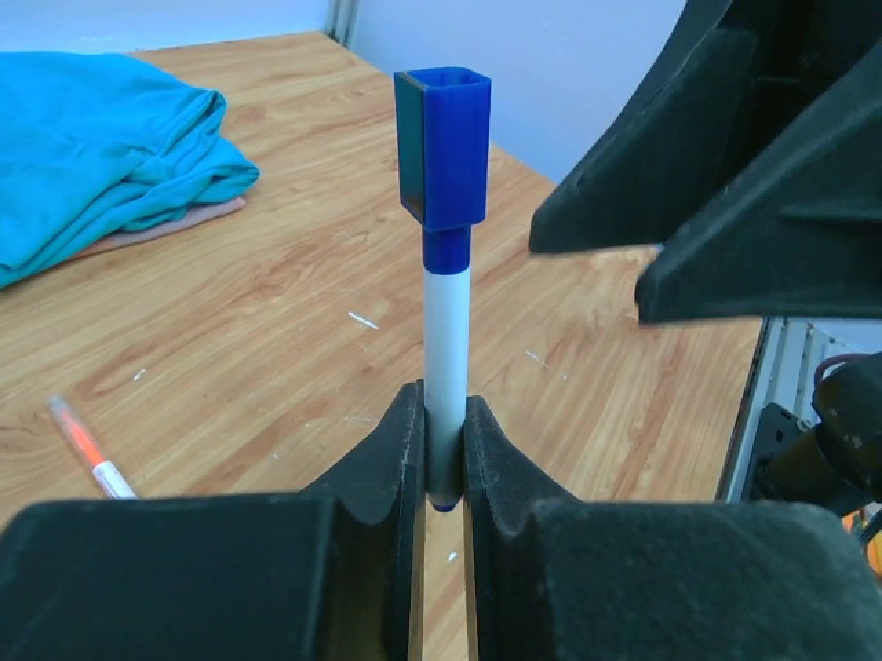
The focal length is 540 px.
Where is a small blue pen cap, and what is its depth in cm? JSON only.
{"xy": [443, 103], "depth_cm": 7.6}
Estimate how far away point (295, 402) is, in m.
0.348
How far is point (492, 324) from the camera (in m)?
0.461
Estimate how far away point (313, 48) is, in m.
0.717
